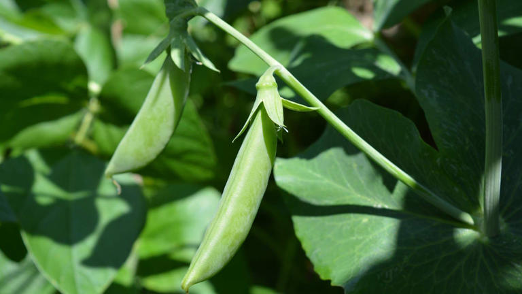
1. which one closer to camera, the green stem at pixel (341, 124) or pixel (300, 197)?
the green stem at pixel (341, 124)
2. Need depth of the broad green leaf at pixel (332, 67) from the camera. No need to be exact.
281 mm
3. Please report the distance between the lens and pixel (178, 86). No need to be exact.
234 mm
4. Distance of pixel (372, 59) from the lens? No need to be exact.
290 mm
5. How much distance separates the camera from pixel (340, 178)? No need to be exact.
257 mm
